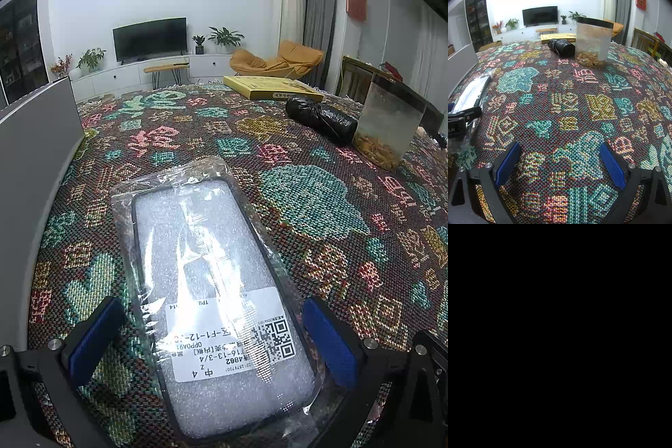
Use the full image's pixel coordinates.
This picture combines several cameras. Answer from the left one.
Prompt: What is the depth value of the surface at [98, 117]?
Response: 0.282 metres

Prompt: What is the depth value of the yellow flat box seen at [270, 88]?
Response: 0.331 metres

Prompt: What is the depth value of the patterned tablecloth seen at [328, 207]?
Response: 0.161 metres

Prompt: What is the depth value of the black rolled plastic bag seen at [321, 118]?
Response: 0.234 metres

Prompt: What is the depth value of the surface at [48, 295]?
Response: 0.098 metres

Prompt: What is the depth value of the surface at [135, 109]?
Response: 0.290 metres

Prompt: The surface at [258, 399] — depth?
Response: 0.075 metres

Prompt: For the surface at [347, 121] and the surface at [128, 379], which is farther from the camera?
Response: the surface at [347, 121]

